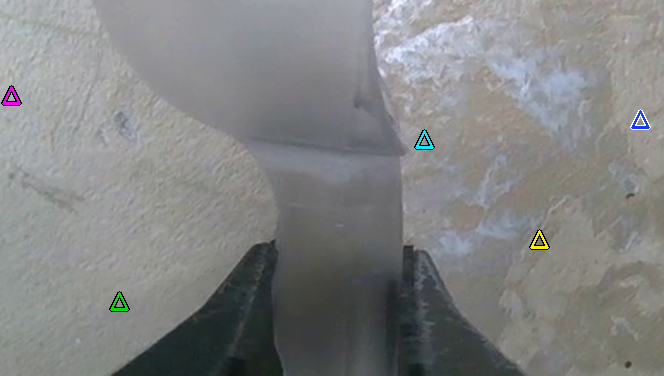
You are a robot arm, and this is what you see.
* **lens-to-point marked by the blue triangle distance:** 16.0 cm
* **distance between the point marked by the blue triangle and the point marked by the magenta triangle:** 12.9 cm
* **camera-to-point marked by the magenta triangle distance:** 13.6 cm
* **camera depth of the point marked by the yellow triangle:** 16.3 cm
